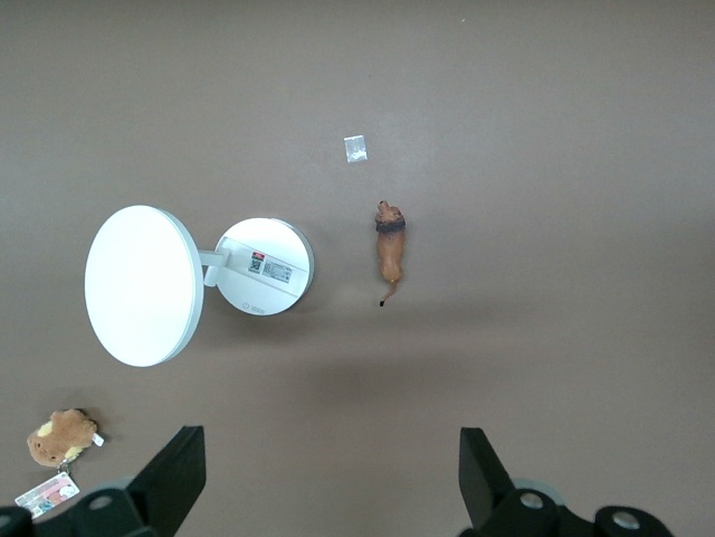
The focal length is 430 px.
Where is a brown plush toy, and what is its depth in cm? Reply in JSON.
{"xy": [56, 444], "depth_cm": 55.8}
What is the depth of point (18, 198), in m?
0.554
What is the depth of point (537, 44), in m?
0.503
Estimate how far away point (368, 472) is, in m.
0.576
